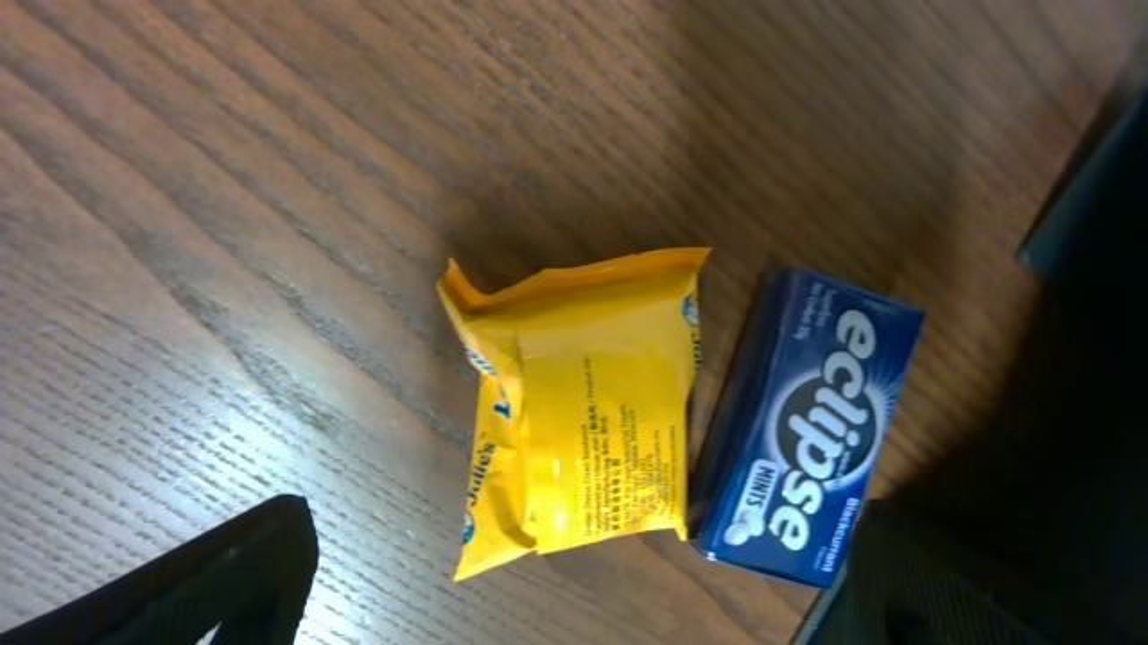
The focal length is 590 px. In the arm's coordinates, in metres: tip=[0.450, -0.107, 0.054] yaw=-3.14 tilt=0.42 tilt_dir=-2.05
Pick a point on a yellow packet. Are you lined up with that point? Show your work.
Yellow packet: pixel (580, 339)
Where the gripper would land: (546, 471)
Gap right in the image ≈ 0.008 m
Gap up in the image ≈ 0.028 m
Image right, in the arm's axes = (cos(yaw), sin(yaw)) = (cos(-3.14), sin(-3.14)) = (-1.000, -0.002)
Image up, in the arm's axes = (-sin(yaw), cos(yaw)) = (0.002, -1.000)
Move = gap right × image right + gap up × image up = 0.008 × (-1.000, -0.002) + 0.028 × (0.002, -1.000) = (-0.008, -0.028) m
New position = tip + move = (0.450, -0.107) + (-0.008, -0.028) = (0.442, -0.135) m
Length of the move = √((-0.008)² + (-0.028)²) = 0.029 m
Lined up (within 0.02 m)? 0.029 ≥ 0.02, so no
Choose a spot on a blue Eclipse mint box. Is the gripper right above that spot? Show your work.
Blue Eclipse mint box: pixel (815, 378)
Where the gripper would land: (546, 471)
Gap right in the image ≈ 0.069 m
Gap up in the image ≈ 0.017 m
Image right, in the arm's axes = (cos(yaw), sin(yaw)) = (cos(-3.14), sin(-3.14)) = (-1.000, -0.002)
Image up, in the arm's axes = (-sin(yaw), cos(yaw)) = (0.002, -1.000)
Move = gap right × image right + gap up × image up = 0.069 × (-1.000, -0.002) + 0.017 × (0.002, -1.000) = (-0.069, -0.017) m
New position = tip + move = (0.450, -0.107) + (-0.069, -0.017) = (0.381, -0.124) m
Length of the move = √((-0.069)² + (-0.017)²) = 0.071 m
Lined up (within 0.02 m)? 0.071 ≥ 0.02, so no
